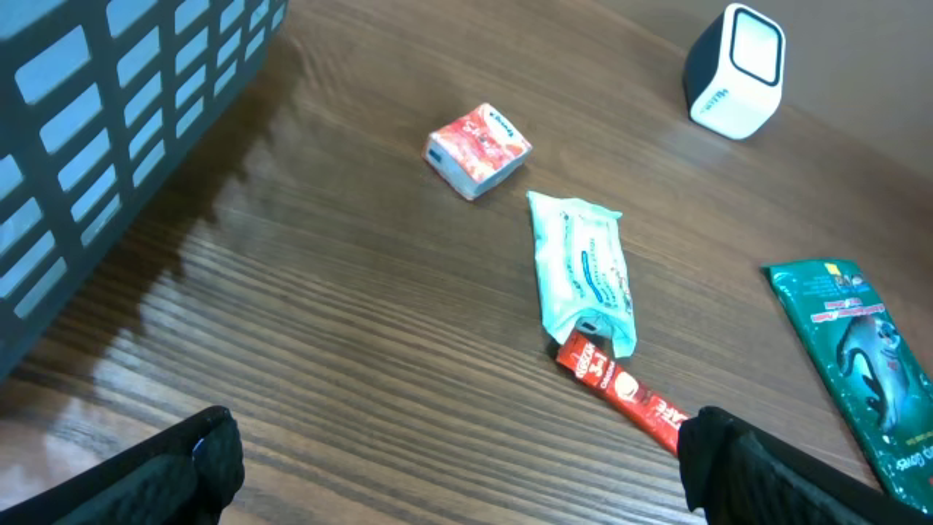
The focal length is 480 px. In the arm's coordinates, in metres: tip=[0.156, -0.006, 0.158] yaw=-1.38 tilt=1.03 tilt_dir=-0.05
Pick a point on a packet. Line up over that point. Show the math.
Packet: at (578, 247)
Spot straight below the gripper: (337, 494)
Error right in the picture ≈ 0.140 m
Error up in the picture ≈ 0.161 m
Picture right, in the arm's axes = (cos(yaw), sin(yaw)) = (cos(-1.38), sin(-1.38)) = (0.190, -0.982)
Picture up, in the arm's axes = (-sin(yaw), cos(yaw)) = (0.982, 0.190)
Move = error right * picture right + error up * picture up = 0.140 * (0.190, -0.982) + 0.161 * (0.982, 0.190) = (0.185, -0.107) m
Goal = tip + move = (0.156, -0.006) + (0.185, -0.107) = (0.341, -0.113) m
Length of the move = sqrt(0.185^2 + (-0.107)^2) = 0.214 m
Lined up already (within 0.02 m)? 0.214 >= 0.02, so no
